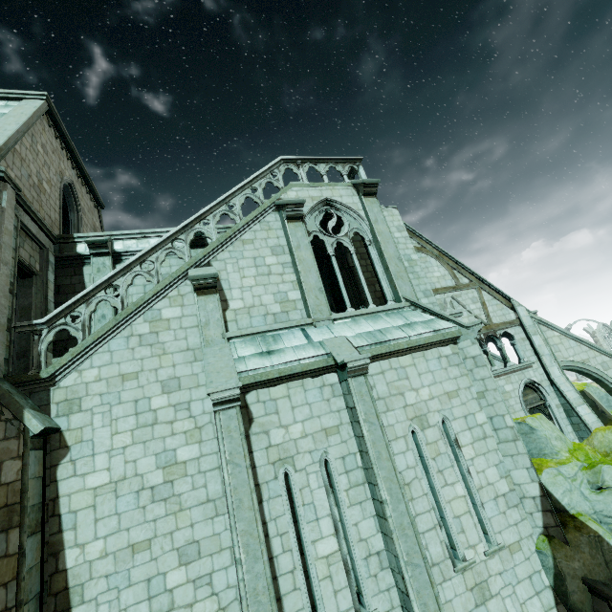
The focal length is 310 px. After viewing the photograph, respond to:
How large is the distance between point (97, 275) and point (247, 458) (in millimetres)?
8594

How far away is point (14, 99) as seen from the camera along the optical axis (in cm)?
1166

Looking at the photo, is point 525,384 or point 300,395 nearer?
point 300,395

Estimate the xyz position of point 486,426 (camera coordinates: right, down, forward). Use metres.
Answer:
(4.95, 3.29, 8.40)

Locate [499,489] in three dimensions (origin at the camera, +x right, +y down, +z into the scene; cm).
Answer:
(494, 467, 781)

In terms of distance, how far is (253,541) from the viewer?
5.72m

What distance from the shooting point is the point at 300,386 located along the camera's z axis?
7.58 m

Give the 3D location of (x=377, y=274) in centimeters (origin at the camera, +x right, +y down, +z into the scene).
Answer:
(261, -114, 1120)

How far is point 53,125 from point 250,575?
1716 cm

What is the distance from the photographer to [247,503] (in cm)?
592

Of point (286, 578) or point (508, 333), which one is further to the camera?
point (508, 333)

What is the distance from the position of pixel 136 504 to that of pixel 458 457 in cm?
779

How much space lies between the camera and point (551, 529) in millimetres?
7438

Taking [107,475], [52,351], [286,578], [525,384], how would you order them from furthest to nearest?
[525,384] > [52,351] > [107,475] > [286,578]

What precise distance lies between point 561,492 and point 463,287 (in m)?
9.71

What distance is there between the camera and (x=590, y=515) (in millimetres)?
7863

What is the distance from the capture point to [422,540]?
691cm

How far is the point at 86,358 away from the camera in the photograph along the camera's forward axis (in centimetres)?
757

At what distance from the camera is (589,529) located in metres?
7.54

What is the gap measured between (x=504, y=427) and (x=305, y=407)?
5.49 metres

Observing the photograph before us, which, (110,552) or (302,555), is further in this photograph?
(302,555)

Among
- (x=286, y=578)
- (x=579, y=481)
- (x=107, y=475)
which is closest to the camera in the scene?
(x=286, y=578)

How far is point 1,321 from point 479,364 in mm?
12212
